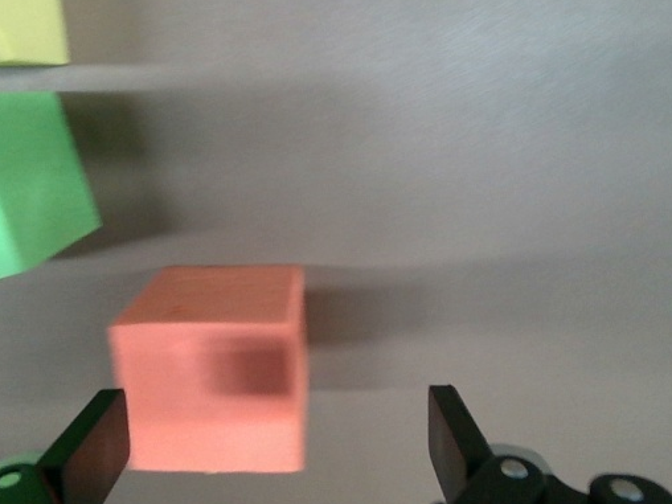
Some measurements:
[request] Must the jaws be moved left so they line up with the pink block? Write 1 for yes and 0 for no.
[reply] 1
